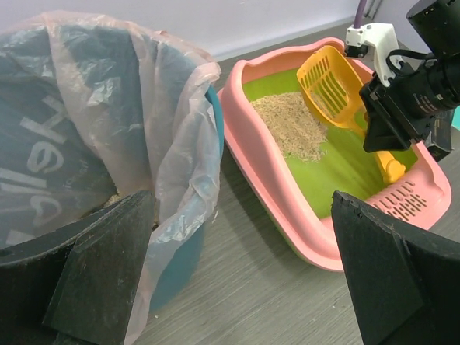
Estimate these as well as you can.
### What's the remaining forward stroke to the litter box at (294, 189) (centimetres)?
13.7 centimetres

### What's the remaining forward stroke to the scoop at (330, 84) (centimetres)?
31.5 centimetres

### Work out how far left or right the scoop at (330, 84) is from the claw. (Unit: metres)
right: 0.133 metres

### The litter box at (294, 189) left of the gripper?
no

